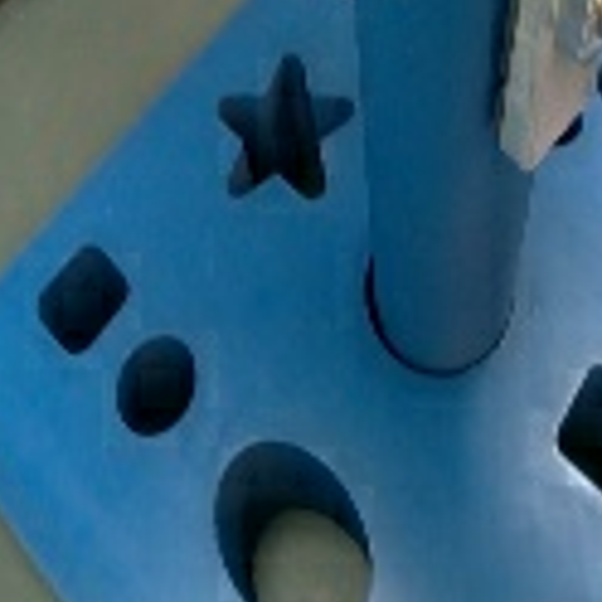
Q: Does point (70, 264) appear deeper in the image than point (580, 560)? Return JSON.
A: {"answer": true}
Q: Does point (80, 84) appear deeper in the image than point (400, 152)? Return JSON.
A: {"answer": true}
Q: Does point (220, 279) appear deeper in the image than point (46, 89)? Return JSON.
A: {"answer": false}
